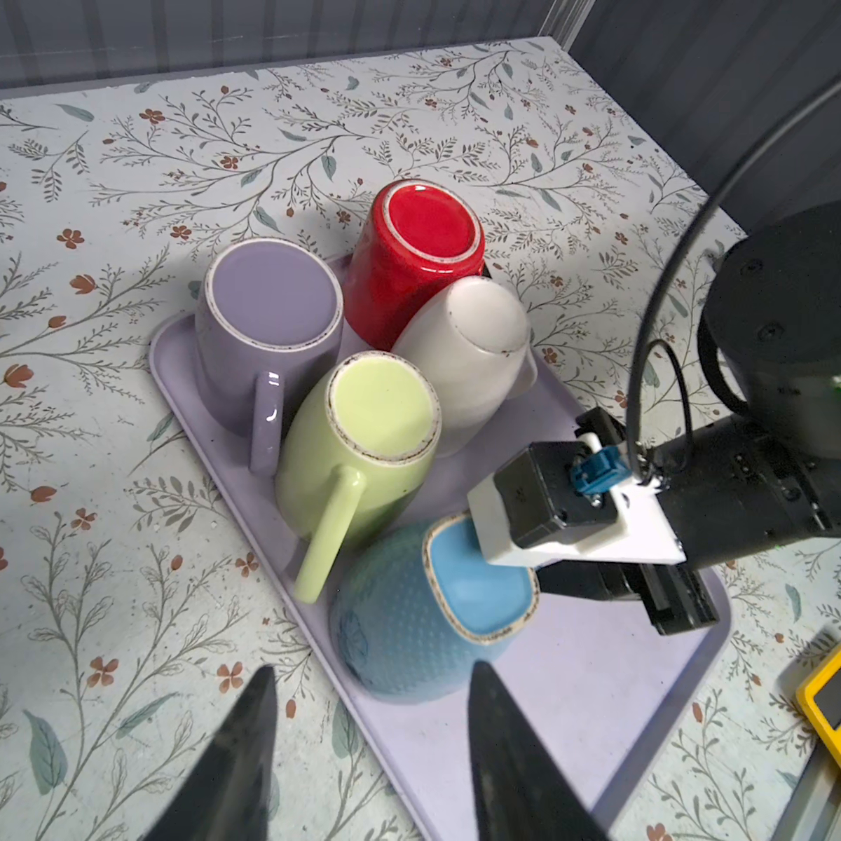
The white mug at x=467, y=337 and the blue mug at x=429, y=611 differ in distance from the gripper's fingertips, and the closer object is the blue mug.
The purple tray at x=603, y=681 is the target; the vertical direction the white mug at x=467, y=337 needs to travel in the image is down.
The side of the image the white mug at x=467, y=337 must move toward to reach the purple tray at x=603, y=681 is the right.
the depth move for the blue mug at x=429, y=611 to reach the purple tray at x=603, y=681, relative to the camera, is farther
